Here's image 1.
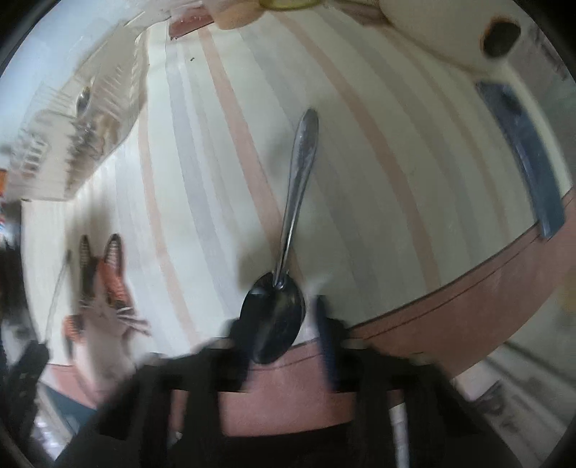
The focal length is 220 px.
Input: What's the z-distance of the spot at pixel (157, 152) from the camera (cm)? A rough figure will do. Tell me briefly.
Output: 14 centimeters from the camera.
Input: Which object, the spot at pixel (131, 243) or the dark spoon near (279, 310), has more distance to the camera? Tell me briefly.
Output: The spot at pixel (131, 243) is further away.
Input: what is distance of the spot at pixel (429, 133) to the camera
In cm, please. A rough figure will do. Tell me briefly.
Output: Estimated at 11 centimeters.
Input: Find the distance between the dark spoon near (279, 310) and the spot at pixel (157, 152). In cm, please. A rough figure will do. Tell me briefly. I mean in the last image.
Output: I'd say 15 centimeters.
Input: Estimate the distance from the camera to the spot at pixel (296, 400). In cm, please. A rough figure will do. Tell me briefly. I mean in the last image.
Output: Looks like 12 centimeters.
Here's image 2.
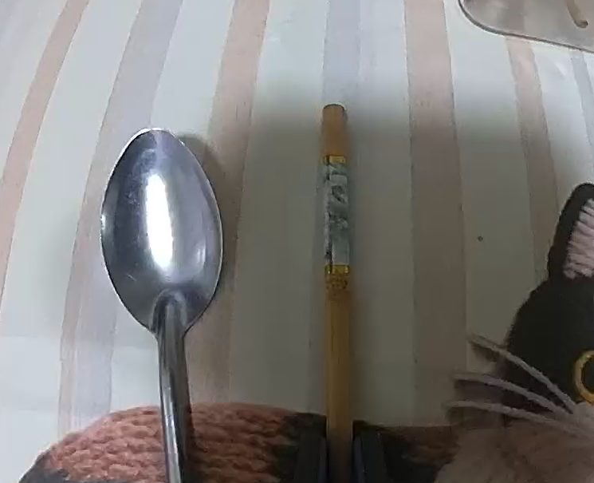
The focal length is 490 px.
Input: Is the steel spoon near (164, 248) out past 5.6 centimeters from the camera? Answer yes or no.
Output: yes
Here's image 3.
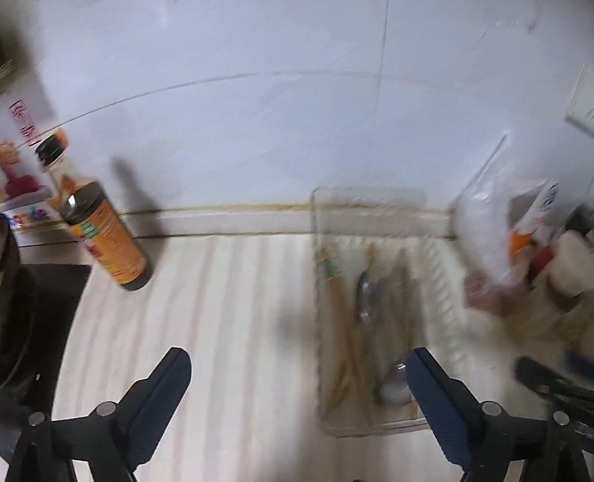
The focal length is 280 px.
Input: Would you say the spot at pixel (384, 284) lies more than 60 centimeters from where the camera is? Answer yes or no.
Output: no
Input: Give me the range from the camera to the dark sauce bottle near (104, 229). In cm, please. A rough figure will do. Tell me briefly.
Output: Close to 27 centimeters.
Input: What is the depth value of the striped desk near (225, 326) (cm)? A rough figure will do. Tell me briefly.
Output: Somewhere near 32 centimeters.
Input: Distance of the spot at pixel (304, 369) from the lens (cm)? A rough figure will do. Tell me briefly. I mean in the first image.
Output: Roughly 12 centimeters from the viewpoint.
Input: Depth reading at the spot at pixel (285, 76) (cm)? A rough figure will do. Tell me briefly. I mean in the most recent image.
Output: About 24 centimeters from the camera.
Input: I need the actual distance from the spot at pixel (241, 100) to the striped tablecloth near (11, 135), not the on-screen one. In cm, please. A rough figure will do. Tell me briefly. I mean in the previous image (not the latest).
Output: approx 9 centimeters
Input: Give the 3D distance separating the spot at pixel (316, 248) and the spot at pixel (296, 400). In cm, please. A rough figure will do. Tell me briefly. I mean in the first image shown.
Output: I'd say 11 centimeters.
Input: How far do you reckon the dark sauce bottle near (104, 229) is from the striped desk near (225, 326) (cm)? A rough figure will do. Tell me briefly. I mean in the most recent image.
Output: About 19 centimeters, straight-line.
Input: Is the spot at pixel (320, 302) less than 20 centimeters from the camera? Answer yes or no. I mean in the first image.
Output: yes
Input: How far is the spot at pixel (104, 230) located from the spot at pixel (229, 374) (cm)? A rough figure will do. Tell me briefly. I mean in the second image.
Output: Around 6 centimeters, point to point.
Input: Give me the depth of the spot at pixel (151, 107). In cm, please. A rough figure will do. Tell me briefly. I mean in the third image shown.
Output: About 26 centimeters from the camera.
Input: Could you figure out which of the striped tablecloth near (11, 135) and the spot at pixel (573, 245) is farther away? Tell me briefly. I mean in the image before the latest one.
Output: The striped tablecloth near (11, 135) is further.
